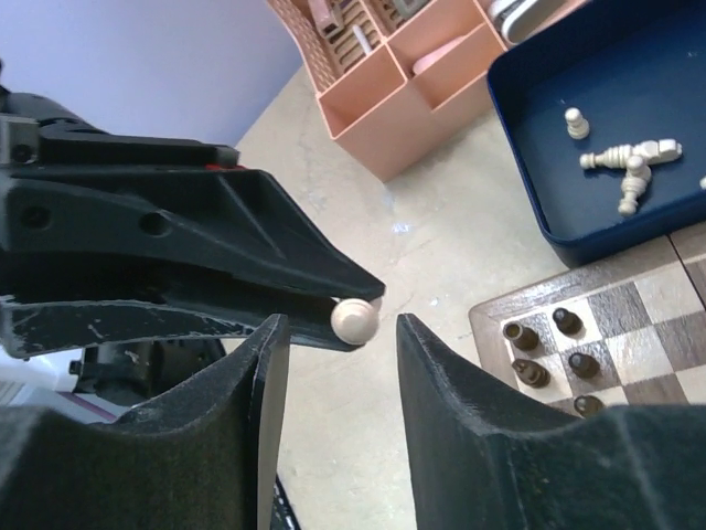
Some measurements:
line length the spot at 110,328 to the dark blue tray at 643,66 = 423 mm
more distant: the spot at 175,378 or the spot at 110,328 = the spot at 175,378
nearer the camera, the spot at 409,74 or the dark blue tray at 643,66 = the dark blue tray at 643,66
